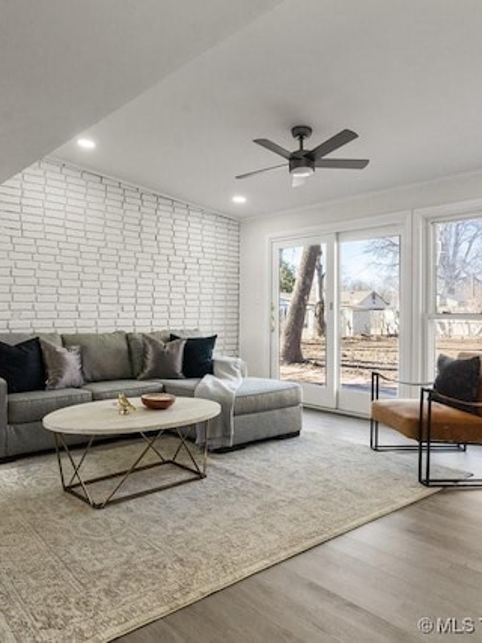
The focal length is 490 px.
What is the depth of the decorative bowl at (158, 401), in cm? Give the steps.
Edges: (141, 401), (175, 400)
Actual span ≈ 21.6 cm
Span in the image = √((175 − 141)² + (401 − 400)²) = 34 px
Distance = focal length × actual span / span in the image = 490 × 21.6 / 34 = 311.3 cm
